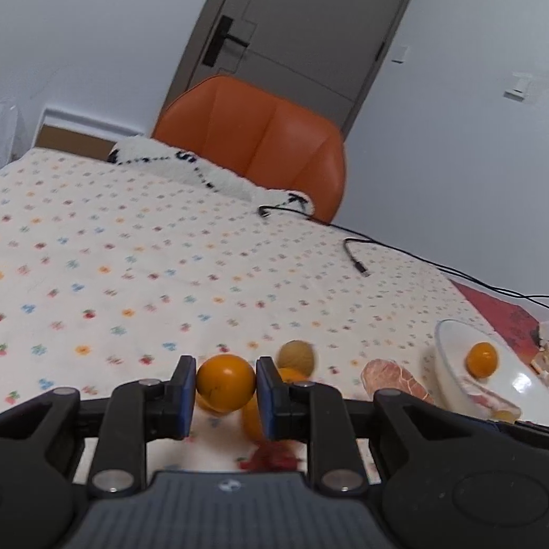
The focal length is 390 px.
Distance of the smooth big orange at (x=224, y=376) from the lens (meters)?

0.143 meters

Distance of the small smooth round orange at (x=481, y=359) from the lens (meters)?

0.337 meters

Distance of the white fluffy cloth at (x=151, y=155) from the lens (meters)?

0.805 meters

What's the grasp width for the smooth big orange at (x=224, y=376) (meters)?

0.022 meters

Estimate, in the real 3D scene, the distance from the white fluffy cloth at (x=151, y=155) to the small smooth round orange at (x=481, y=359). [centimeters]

72.1 centimeters

